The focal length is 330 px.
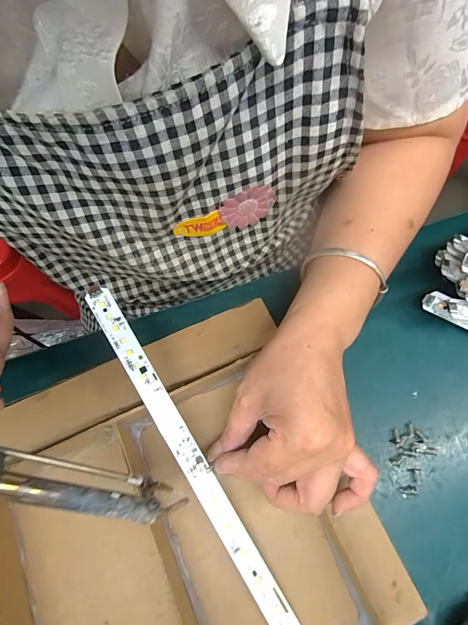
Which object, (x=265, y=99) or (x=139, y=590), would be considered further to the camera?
(x=139, y=590)

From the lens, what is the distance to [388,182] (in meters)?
0.26

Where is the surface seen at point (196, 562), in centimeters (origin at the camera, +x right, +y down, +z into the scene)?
(-2.7, 18.1, 22.5)

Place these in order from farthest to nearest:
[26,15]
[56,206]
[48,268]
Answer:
[48,268] > [56,206] > [26,15]

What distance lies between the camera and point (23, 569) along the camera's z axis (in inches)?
8.76

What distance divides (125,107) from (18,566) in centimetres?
30.0

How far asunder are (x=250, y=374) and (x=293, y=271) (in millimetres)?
123

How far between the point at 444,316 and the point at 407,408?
8.3 centimetres

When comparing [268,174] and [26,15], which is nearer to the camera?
[26,15]

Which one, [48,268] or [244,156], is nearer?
[244,156]

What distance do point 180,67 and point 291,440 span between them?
19.3 cm

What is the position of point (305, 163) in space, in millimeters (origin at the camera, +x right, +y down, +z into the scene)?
(44, -91, 207)

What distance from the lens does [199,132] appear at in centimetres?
17.0

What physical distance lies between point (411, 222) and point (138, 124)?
20.5cm

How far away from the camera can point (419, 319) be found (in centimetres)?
28.9

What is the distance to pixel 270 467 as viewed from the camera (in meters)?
0.18

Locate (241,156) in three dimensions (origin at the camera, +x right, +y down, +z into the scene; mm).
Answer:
(4, -90, 195)

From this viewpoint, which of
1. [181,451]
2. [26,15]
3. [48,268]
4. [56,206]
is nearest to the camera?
[26,15]

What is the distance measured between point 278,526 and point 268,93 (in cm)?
27.7

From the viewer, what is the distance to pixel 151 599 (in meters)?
0.22

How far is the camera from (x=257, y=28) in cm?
14.1

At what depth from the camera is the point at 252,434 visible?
221mm

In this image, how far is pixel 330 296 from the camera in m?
0.22
